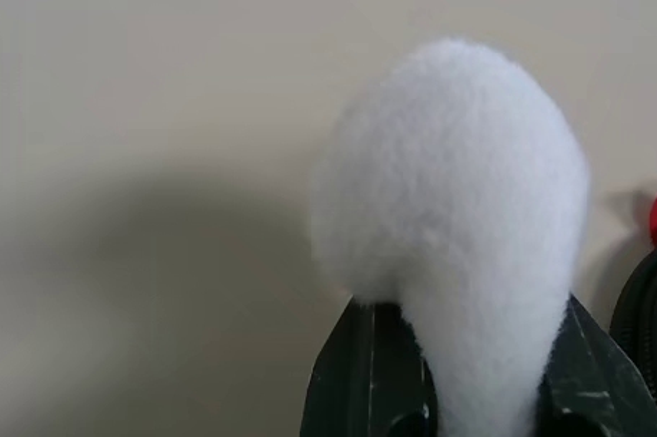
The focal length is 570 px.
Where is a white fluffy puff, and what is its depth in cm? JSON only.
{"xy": [452, 176], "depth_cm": 5.9}
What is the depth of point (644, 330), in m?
0.134
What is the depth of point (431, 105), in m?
0.063
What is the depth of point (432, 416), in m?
0.061
